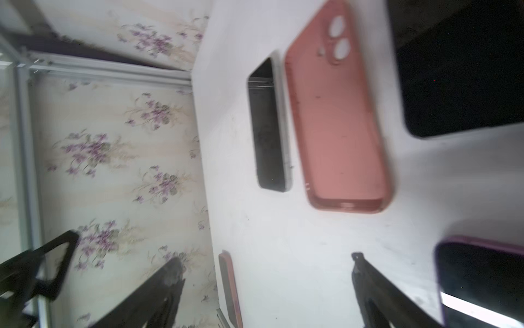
claw tip to the salmon-pink phone case @ [346, 178] distance: 9.4cm
